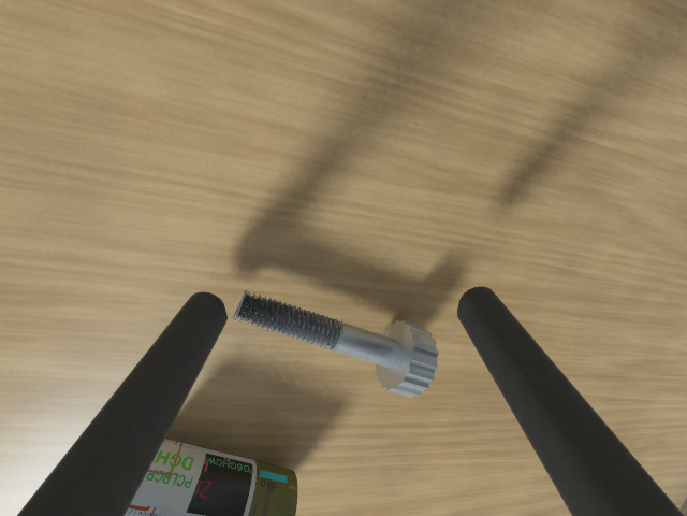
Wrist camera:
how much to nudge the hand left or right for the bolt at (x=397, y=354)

22 mm to the right

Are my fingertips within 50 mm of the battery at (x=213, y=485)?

no

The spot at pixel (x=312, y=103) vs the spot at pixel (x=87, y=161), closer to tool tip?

the spot at pixel (x=312, y=103)

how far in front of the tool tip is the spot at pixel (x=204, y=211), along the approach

approx. 19 mm

